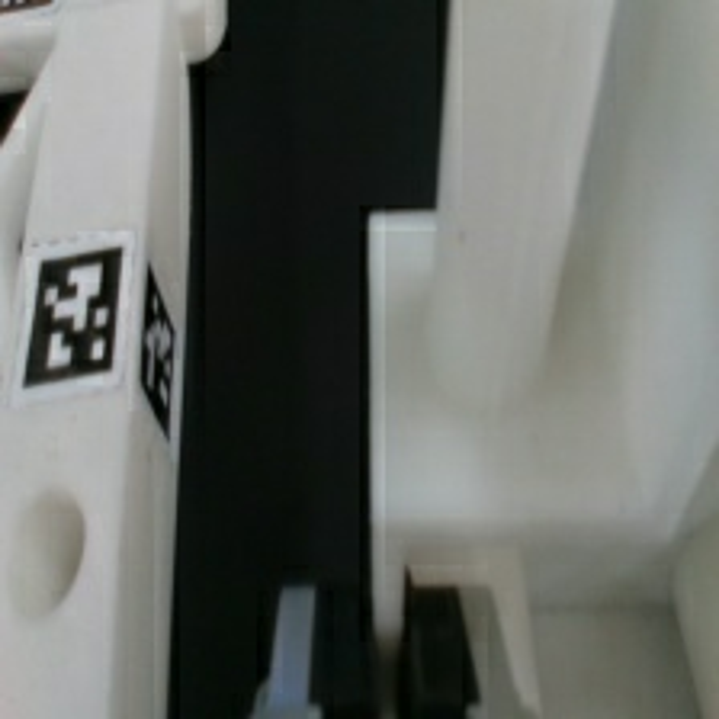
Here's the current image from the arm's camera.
Can you tell how far the spot at pixel (296, 332) is from the camera in cm? Reply in plain English. -> The spot at pixel (296, 332) sits 15.1 cm from the camera.
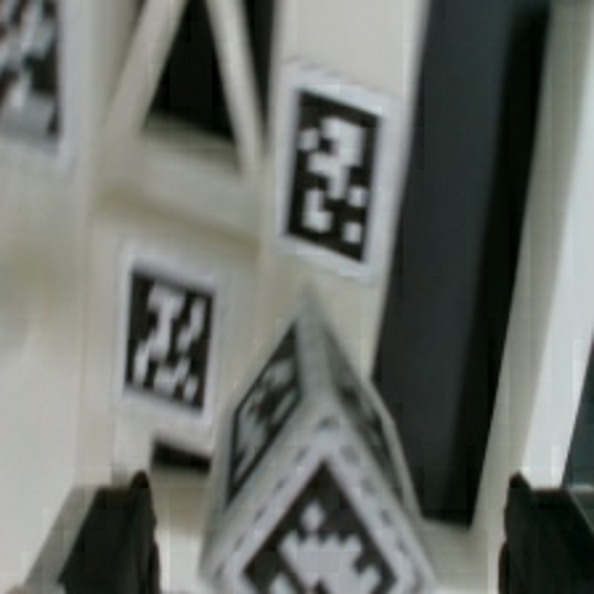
Can you tell how far the spot at pixel (316, 407) is from the camera in cm? Reply in plain English. -> The spot at pixel (316, 407) sits 7.1 cm from the camera.
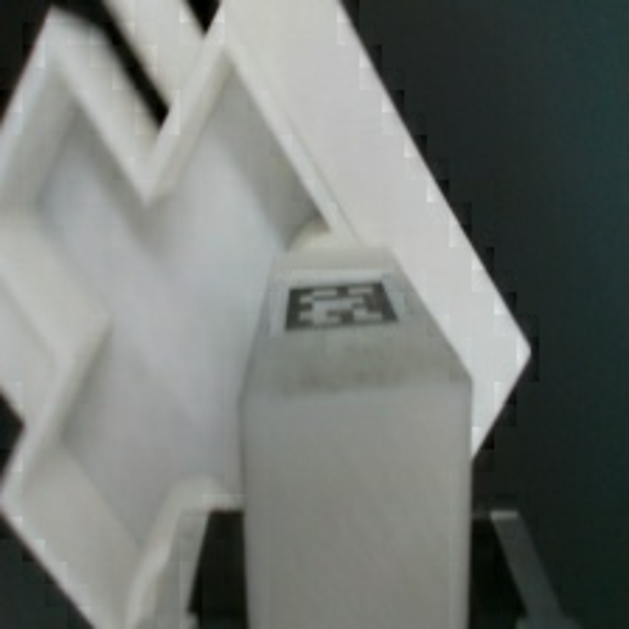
Can you tell how far the spot at pixel (520, 51) is from the camera in cm? Reply in plain English. -> The spot at pixel (520, 51) sits 14.3 cm from the camera.
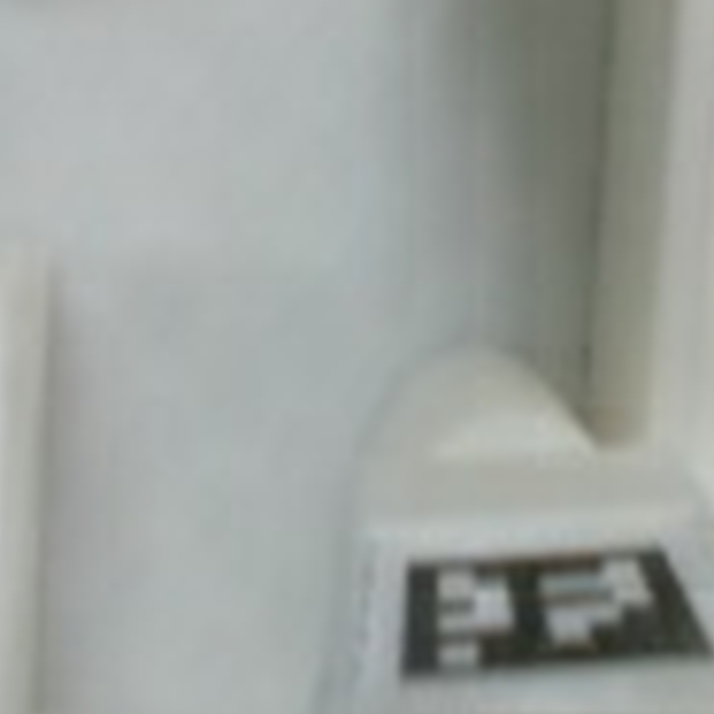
Can you tell how far the spot at pixel (456, 157) is from the camera in cm? Reply in plain English. -> The spot at pixel (456, 157) sits 14.7 cm from the camera.
